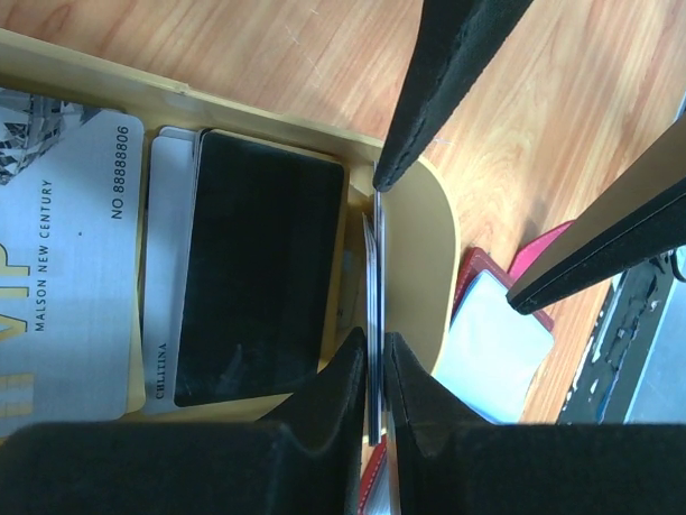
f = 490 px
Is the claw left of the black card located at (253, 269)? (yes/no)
No
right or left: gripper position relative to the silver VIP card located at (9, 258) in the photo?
Right
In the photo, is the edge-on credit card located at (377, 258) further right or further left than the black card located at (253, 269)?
Right
